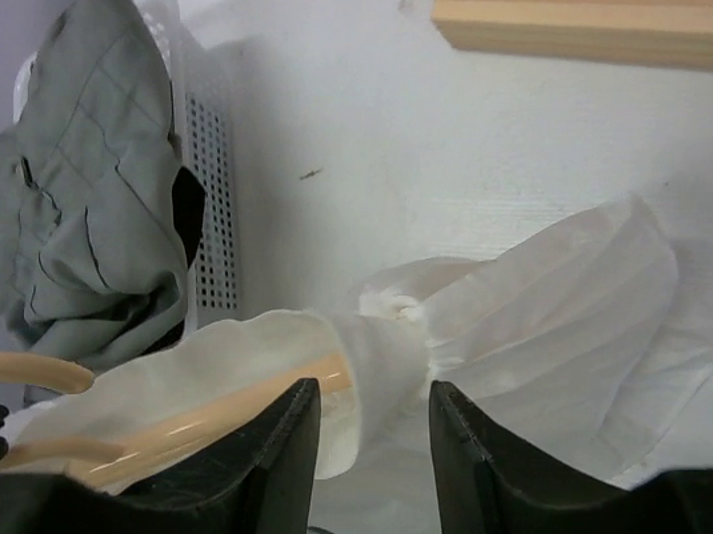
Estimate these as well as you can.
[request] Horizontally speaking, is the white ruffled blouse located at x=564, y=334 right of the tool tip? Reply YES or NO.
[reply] YES
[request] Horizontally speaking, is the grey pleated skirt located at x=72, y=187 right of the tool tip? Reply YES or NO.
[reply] NO
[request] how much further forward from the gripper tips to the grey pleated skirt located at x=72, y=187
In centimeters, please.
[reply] Something like 29.0 centimeters.
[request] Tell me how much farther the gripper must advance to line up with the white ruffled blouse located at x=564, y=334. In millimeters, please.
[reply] Approx. 53 millimeters.
